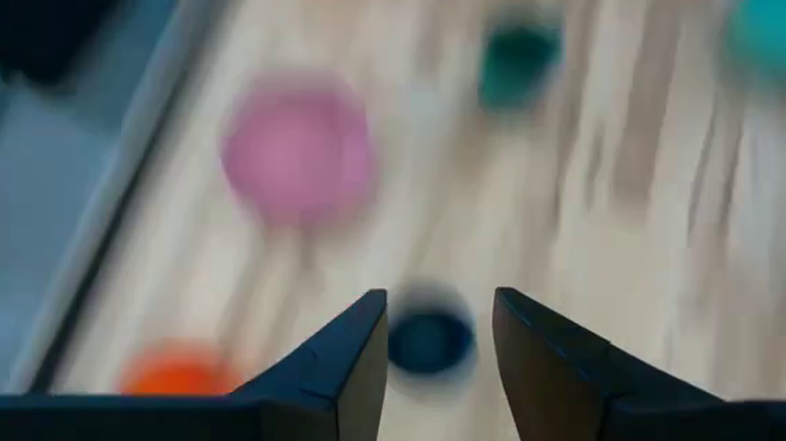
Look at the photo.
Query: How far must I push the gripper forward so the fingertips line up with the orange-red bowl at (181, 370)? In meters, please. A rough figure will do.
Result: 0.28 m
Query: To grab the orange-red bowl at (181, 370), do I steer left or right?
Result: left
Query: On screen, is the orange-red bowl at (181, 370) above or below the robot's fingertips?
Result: below
